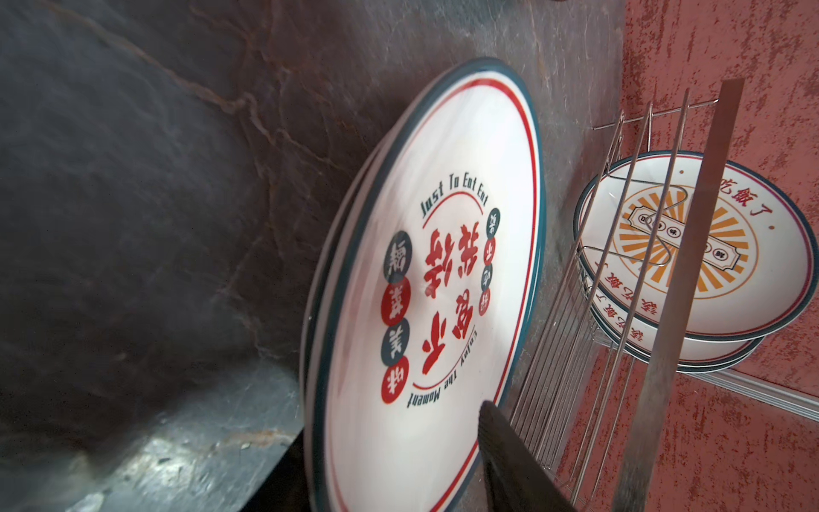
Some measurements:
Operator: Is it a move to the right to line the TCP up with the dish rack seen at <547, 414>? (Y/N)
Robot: Y
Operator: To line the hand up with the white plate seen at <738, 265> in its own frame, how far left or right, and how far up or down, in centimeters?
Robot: Right by 30.1 cm / down by 3.6 cm
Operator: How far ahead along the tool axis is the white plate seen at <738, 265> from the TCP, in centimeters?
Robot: 16.1 cm
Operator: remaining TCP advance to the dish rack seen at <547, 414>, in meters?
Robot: 0.204 m
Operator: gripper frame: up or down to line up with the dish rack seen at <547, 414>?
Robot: Down
